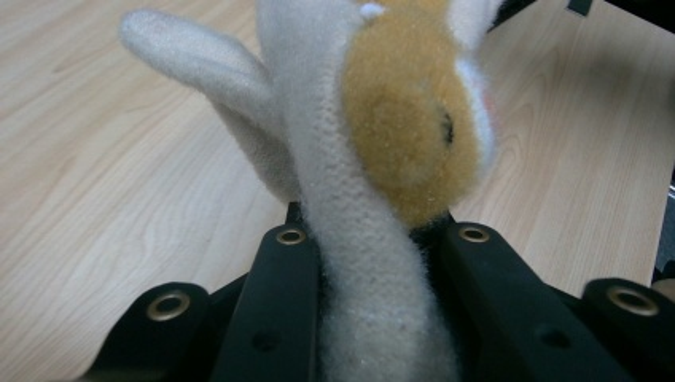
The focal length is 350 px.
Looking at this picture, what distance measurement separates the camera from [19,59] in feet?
0.799

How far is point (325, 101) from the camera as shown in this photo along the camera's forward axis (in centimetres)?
7.6

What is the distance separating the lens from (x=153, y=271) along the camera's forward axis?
0.628 ft

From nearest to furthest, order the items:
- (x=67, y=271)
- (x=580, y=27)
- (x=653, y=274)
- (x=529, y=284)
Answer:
(x=529, y=284) < (x=67, y=271) < (x=653, y=274) < (x=580, y=27)

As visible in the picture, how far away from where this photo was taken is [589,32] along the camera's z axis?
1.115 feet

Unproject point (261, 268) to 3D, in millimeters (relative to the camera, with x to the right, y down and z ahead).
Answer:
(-15, 16, 69)

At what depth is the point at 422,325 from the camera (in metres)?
0.072

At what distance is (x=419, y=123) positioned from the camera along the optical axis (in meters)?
0.072

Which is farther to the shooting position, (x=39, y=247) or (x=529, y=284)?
(x=39, y=247)

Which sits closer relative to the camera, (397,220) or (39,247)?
(397,220)

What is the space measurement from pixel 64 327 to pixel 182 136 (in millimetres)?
126

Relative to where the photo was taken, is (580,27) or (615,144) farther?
(580,27)

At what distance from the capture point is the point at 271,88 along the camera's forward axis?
3.67 inches

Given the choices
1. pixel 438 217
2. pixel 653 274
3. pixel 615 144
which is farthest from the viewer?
pixel 615 144

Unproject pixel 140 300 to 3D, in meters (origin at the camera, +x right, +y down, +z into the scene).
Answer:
(-0.035, 0.020, 0.062)

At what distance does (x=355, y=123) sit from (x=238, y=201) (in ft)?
0.513

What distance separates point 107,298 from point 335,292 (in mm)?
166

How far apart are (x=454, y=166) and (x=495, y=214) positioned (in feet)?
0.597

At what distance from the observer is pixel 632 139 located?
282mm

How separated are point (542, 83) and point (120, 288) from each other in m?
0.349

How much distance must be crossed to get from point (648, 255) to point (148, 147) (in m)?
0.345

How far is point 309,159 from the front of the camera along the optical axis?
0.080 metres

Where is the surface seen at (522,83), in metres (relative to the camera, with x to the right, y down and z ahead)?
(0.161, -0.092, 0.295)
